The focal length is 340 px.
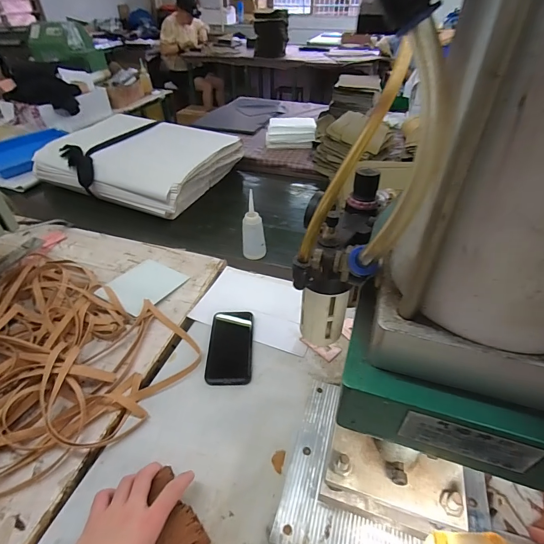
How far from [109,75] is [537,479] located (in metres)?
2.12

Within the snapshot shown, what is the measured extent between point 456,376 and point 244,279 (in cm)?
57.5

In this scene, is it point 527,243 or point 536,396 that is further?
point 536,396

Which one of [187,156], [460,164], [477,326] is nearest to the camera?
[460,164]

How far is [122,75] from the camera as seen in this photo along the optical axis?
5.826ft

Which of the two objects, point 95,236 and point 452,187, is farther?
point 95,236

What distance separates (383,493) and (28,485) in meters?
0.44

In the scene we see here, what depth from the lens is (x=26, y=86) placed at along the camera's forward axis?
1446 millimetres

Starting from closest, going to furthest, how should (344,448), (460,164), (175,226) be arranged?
(460,164)
(344,448)
(175,226)

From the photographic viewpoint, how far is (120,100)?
1776mm

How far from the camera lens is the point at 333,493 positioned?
34.4 centimetres

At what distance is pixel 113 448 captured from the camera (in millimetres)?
471

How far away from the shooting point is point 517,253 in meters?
0.13

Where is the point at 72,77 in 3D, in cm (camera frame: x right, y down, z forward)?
(-88.6, -86.1, 150.5)

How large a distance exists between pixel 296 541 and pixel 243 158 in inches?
44.44

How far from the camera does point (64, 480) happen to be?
1.446ft

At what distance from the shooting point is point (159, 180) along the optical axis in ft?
3.33

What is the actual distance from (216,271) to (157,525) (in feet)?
1.55

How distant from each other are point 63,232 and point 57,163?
0.27 m

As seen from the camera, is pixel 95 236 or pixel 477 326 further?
pixel 95 236

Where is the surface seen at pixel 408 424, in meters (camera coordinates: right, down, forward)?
(0.074, 0.084, 0.185)

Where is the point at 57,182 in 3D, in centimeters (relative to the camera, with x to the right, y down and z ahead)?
(-64.6, -26.9, 102.0)

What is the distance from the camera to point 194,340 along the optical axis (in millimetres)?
605
